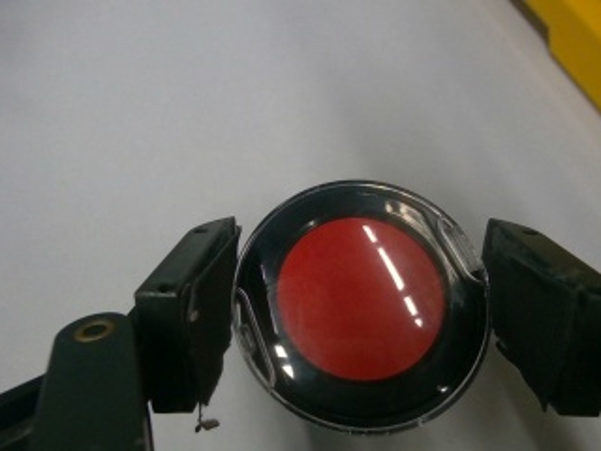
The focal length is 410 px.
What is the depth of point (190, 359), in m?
0.066
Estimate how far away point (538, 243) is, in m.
0.081
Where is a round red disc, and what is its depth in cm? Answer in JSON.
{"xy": [359, 277], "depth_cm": 8.5}
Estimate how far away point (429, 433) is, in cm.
12.8
